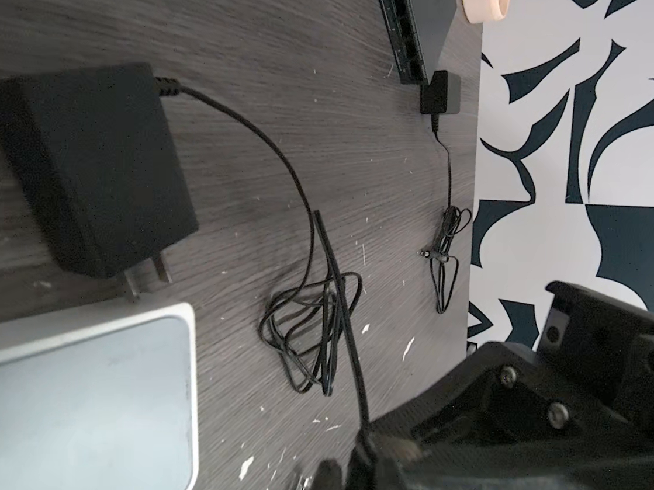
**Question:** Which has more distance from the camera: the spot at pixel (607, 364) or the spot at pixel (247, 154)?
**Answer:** the spot at pixel (247, 154)

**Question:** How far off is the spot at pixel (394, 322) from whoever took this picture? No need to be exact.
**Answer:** ~363mm

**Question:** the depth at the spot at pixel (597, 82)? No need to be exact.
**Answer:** ~551mm

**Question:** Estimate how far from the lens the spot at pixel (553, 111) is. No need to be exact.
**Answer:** ~586mm

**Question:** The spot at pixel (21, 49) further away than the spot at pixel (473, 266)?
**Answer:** no

